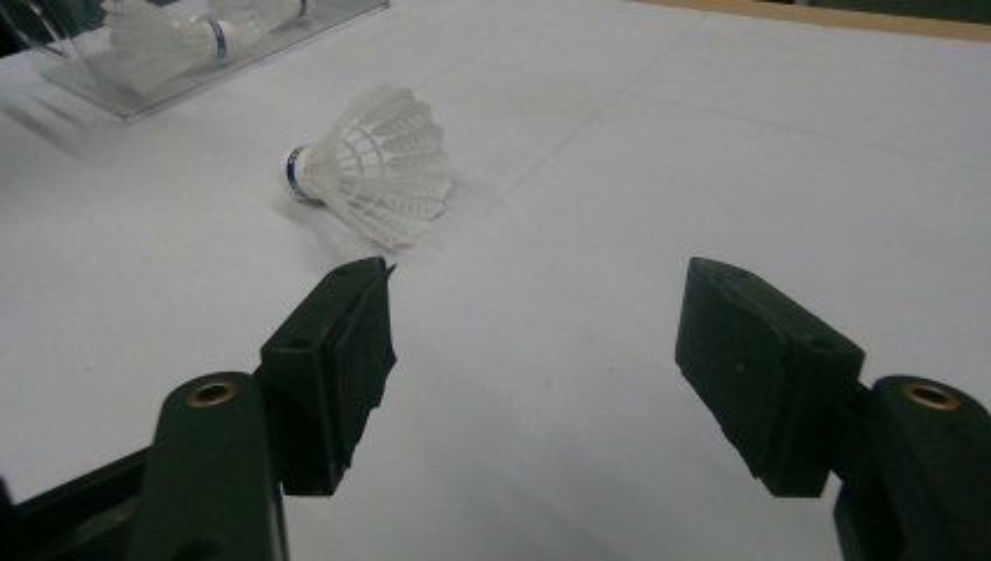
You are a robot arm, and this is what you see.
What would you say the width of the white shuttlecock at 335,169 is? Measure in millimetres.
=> Best guess: 55 mm.
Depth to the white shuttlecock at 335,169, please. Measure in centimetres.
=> Maybe 20.1 cm.
